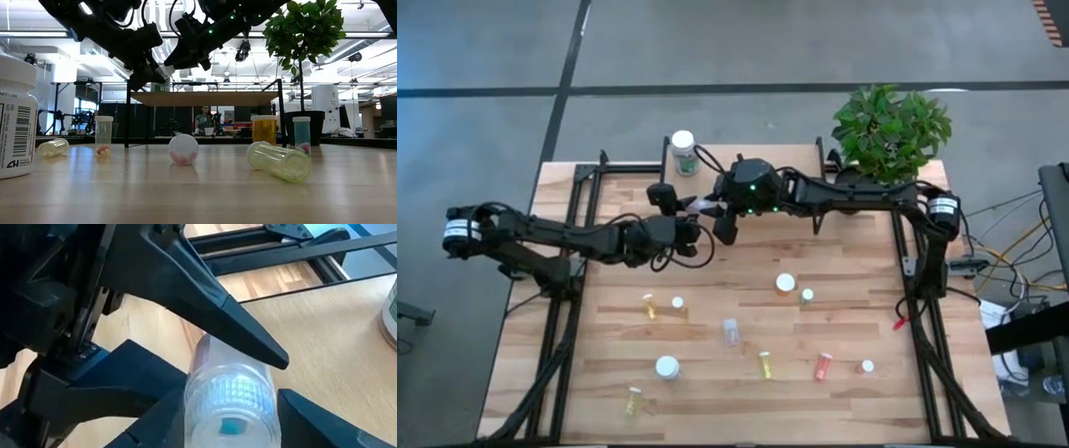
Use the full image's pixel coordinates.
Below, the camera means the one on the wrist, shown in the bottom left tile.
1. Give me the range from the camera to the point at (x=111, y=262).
Roughly 4 inches.
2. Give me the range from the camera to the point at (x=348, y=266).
Roughly 18 inches.
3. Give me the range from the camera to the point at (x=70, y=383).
Roughly 5 inches.
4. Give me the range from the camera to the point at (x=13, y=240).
Roughly 4 inches.
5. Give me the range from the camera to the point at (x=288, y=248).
Roughly 19 inches.
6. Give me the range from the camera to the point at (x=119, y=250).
Roughly 4 inches.
